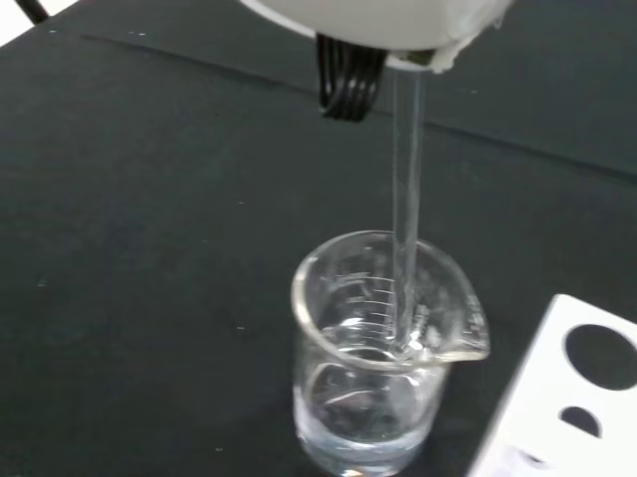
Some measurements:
Prompt: Verify: the point at (496, 85) has smaller depth from the camera than the rod near (406, 208). Answer yes or no.
Response: no

Prompt: Compute the depth of the point at (503, 367) in camera coordinates.
Response: roughly 320 mm

Prompt: The point at (312, 350) or the point at (617, 161), which one's closer?
Response: the point at (312, 350)

Prompt: Estimate the camera's range to the point at (402, 209).
Response: roughly 398 mm

Prompt: Do you think the point at (207, 224) or the point at (34, 67) is closer to the camera?
Response: the point at (207, 224)

